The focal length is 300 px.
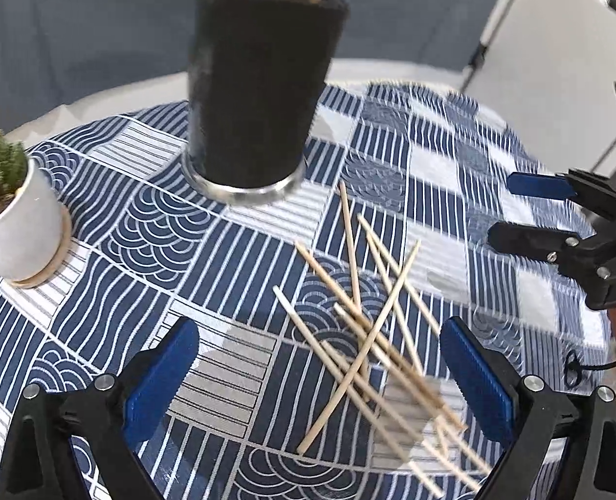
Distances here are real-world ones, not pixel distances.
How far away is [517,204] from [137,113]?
51.7cm

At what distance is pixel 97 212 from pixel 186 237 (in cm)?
8.4

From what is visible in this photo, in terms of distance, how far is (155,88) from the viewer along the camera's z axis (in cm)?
32.4

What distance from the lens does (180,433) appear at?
0.460 feet

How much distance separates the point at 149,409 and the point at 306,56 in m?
0.188

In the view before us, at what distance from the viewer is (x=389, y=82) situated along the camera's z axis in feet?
1.503

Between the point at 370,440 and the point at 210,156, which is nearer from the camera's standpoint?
the point at 370,440

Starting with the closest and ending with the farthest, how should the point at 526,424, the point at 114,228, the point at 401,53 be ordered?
the point at 526,424 < the point at 114,228 < the point at 401,53

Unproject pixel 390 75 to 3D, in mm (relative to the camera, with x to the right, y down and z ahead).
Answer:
(179, -381, 564)

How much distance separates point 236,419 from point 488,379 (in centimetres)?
14.1

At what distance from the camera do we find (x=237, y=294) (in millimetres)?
200

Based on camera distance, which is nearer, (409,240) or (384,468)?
(384,468)

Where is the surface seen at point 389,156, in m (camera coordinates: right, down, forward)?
(0.096, -0.110, 0.333)

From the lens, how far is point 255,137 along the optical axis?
19.6 centimetres

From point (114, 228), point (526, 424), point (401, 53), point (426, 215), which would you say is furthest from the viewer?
point (401, 53)

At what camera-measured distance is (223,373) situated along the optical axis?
0.552 feet

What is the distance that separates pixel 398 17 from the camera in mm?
422

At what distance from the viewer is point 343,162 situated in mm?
305

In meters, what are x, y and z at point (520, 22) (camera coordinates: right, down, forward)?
(0.594, -0.632, 0.496)

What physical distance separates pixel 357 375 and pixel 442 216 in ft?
0.649

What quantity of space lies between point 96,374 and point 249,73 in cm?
20.8

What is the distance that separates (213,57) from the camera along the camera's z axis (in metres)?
0.148
